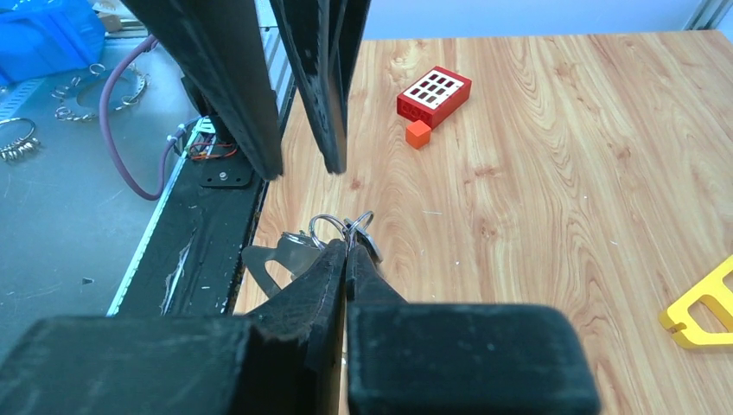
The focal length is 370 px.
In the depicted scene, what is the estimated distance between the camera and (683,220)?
1.368 ft

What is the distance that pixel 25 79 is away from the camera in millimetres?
675

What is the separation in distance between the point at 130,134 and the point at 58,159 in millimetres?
104

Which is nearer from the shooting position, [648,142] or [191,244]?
[191,244]

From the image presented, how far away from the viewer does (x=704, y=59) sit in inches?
22.93

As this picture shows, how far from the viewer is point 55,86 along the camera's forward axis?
2.154ft

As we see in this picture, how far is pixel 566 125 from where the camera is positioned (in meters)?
0.519

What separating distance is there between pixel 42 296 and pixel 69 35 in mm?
486

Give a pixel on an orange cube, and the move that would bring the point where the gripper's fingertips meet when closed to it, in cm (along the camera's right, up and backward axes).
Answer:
(417, 135), offset (8.0, 11.2, -34.8)

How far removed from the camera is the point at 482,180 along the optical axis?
47.2 centimetres

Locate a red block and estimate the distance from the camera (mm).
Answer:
(435, 93), 529 mm

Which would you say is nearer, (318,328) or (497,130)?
(318,328)

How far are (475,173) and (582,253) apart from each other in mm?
153

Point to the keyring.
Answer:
(264, 259)

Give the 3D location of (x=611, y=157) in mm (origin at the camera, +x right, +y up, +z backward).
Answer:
(324, 62, -478)

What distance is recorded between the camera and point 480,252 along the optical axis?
0.412 metres

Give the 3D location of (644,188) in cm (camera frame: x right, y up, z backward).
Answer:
(34.3, 2.1, -44.7)

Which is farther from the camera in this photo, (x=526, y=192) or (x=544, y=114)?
(x=544, y=114)

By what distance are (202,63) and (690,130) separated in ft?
2.066

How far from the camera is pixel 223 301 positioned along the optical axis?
399 millimetres
